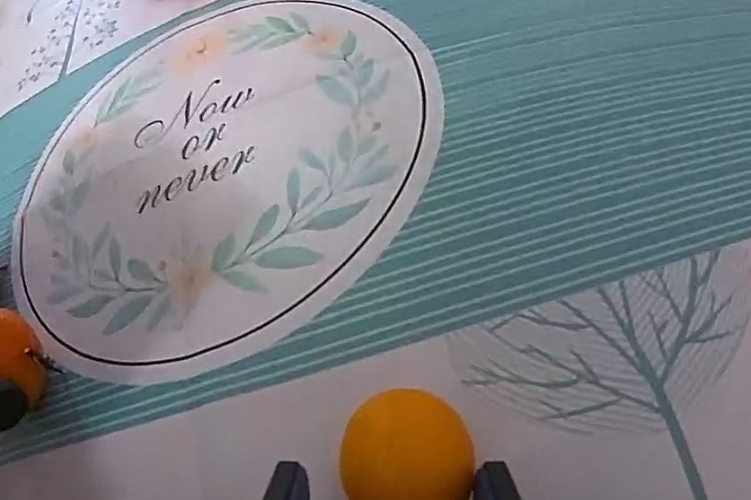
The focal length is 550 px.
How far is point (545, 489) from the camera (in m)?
0.135
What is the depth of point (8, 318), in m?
0.160
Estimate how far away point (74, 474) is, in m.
0.163
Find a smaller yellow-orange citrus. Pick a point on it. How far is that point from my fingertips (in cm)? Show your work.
Where the fingertips would meet: pixel (394, 484), depth ≈ 12.9 cm
Smaller yellow-orange citrus: pixel (405, 454), depth ≈ 11.6 cm
Ahead = object depth - fingertip depth = 11.6 - 12.9 = -1.3 cm
Right of the fingertips ≈ 0.2 cm
Down from the fingertips ≈ -1.0 cm
Straight-line distance = √(ahead² + right² + down²) = √((-1.3)² + 0.2² + (-1.0)²) = 1.7 cm
